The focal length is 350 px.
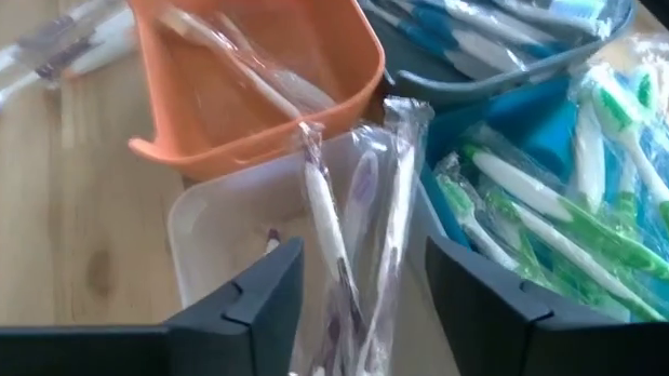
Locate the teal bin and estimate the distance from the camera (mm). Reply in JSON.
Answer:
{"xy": [504, 146], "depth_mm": 206}

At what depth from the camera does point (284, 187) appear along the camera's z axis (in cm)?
20.2

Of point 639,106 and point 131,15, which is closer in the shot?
point 639,106

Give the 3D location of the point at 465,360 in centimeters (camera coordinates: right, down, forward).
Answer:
(3.1, 4.0, 8.1)

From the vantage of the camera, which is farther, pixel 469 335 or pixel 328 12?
pixel 328 12

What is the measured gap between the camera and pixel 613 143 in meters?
0.18

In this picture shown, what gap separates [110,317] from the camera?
22.6cm

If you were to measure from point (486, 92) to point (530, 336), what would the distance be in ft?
0.51

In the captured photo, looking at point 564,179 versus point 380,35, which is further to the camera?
point 380,35

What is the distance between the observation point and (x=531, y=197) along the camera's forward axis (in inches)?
7.59

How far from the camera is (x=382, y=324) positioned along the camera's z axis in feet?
0.56

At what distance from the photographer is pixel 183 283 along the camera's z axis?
163 millimetres

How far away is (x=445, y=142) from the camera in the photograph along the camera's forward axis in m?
0.20

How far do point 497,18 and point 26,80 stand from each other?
38.8 centimetres

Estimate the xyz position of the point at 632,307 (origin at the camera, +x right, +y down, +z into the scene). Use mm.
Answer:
(138, 55, 159)

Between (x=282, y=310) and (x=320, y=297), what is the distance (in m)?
0.15

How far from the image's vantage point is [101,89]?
29.9 centimetres
